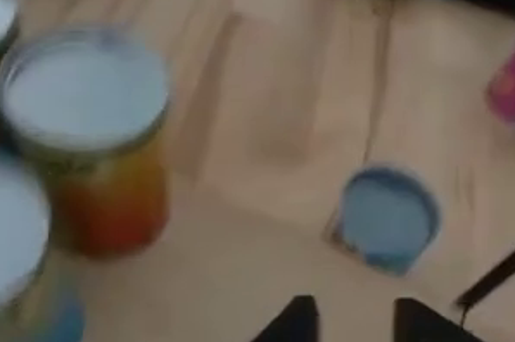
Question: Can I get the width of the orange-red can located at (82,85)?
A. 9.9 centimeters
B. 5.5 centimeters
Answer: B

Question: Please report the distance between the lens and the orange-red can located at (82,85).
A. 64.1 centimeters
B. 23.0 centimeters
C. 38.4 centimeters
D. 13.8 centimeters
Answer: B

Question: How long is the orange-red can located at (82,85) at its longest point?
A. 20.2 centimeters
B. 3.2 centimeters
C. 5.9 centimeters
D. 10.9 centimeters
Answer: D

